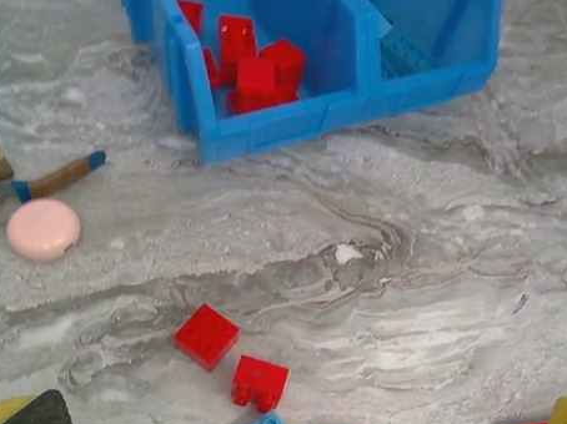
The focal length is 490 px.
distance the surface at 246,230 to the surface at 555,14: 22 inches.
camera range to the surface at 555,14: 26 inches.
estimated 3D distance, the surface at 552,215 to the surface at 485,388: 8 inches.
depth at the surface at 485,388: 14 inches.
